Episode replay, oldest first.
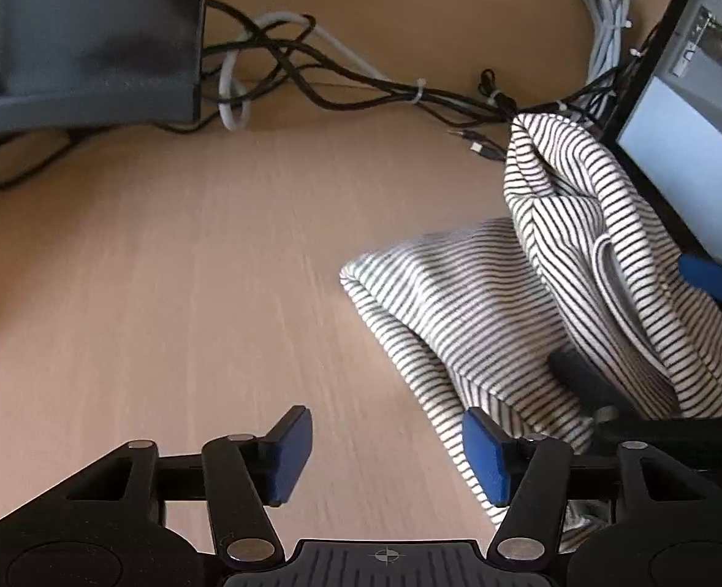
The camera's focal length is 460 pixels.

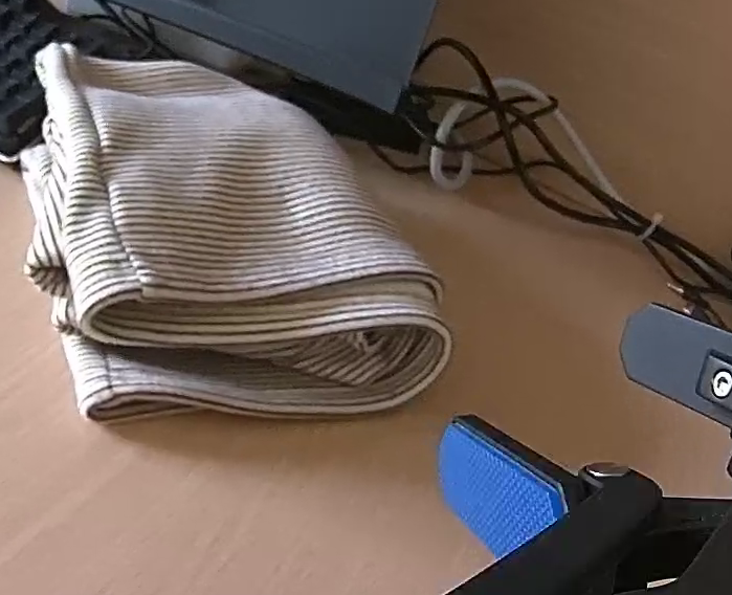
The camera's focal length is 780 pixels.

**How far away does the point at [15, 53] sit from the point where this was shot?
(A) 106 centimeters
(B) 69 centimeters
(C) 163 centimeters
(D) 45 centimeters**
D

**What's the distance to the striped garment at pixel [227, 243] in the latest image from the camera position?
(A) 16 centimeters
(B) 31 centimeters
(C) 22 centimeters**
B

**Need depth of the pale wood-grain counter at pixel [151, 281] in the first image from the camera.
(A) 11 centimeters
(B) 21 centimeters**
B

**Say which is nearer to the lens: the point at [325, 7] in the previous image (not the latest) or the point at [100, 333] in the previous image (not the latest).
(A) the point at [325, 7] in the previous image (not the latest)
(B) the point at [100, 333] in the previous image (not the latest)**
B

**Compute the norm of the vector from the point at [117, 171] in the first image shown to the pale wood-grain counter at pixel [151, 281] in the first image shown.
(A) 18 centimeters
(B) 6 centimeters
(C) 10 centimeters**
C

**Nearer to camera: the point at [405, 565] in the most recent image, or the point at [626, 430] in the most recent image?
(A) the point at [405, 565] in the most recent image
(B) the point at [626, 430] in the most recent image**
A

